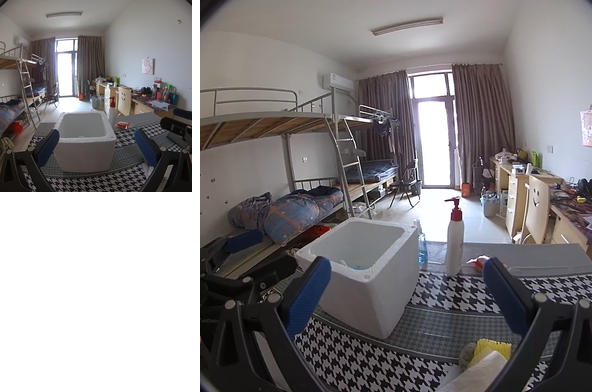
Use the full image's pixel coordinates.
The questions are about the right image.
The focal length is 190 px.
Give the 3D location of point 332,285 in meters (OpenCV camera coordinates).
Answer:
(-0.103, 0.140, 0.257)

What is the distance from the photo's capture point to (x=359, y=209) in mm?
2497

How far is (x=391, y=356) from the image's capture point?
0.741 ft

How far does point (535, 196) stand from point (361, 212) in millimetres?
1859

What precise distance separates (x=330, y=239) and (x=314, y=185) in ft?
8.417

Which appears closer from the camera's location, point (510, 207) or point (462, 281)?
point (462, 281)

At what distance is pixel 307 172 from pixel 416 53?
3.232m

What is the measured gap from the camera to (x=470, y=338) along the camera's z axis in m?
0.236

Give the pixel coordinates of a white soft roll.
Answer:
(482, 371)

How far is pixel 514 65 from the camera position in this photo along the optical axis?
209.8 centimetres

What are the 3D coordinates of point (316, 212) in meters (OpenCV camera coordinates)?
(-0.706, 0.136, 1.540)

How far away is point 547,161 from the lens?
1.662 metres

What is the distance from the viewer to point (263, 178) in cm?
200.2

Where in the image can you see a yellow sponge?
[493, 348]

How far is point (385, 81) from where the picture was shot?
3.574 m

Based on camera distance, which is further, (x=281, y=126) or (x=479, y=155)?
(x=479, y=155)

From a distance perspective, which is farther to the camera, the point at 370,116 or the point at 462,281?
the point at 370,116

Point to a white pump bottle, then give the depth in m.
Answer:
(455, 241), 0.391 m

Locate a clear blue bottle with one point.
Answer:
(420, 244)

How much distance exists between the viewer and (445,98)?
3430mm

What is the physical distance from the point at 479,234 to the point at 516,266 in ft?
5.786
